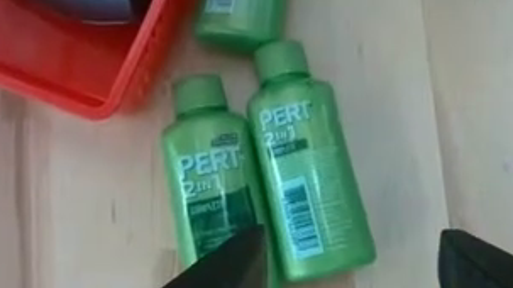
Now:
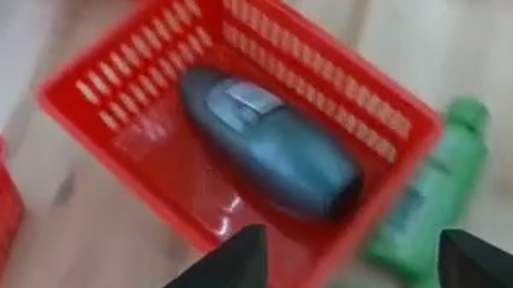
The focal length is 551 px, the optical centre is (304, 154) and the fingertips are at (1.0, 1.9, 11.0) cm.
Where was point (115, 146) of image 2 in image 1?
out of view
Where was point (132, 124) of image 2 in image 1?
out of view
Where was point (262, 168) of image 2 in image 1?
out of view
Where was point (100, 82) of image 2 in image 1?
out of view
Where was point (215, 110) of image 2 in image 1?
out of view
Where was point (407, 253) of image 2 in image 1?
[243, 22]
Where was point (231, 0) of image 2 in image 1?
out of view
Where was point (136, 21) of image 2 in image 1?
out of view
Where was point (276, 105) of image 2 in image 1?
out of view
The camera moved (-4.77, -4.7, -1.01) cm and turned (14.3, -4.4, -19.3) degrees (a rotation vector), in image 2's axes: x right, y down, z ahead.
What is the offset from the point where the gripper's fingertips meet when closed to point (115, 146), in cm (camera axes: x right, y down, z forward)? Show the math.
Same point in image 1: out of view, so can't triangulate
Depth ~ 29.2 cm
Right of the camera = (x - centre x) * depth / focal length = (115 - 304) * 29.2 / 551 = -10.0 cm
Down from the camera = (y - centre y) * depth / focal length = (146 - 154) * 29.2 / 551 = -0.4 cm
Offset = (right, down, depth) - fingertips = (-10.0, -0.4, 29.2) - (1.0, 1.9, 11.0) = (-11.0, -2.3, 18.2) cm
If I closed now, would that point be between the fingertips? no
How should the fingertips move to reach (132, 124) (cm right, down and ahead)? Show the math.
Same point in image 1: out of view, so can't triangulate
Depth ~ 29.8 cm
Right of the camera = (x - centre x) * depth / focal length = (132 - 304) * 29.8 / 551 = -9.3 cm
Down from the camera = (y - centre y) * depth / focal length = (124 - 154) * 29.8 / 551 = -1.6 cm
Offset = (right, down, depth) - fingertips = (-9.3, -1.6, 29.8) - (1.0, 1.9, 11.0) = (-10.3, -3.5, 18.8) cm
If I closed now, would that point be between the fingertips? no
